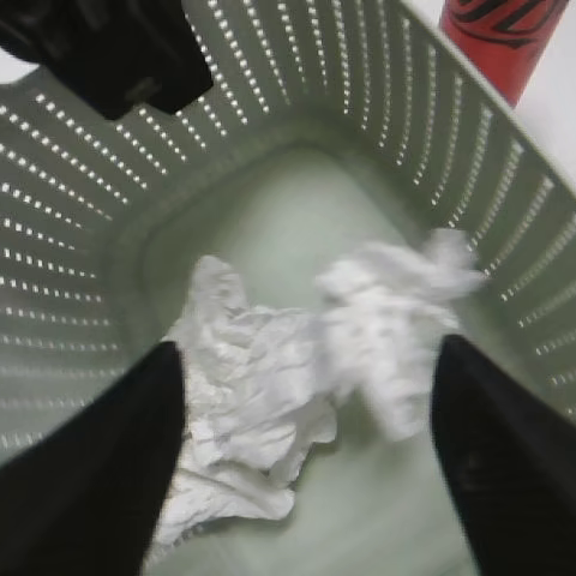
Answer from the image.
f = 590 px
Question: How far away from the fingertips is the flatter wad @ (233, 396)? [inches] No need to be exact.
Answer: 6 inches

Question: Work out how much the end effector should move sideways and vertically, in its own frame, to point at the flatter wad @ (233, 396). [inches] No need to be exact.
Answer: left by 1 inch and down by 4 inches

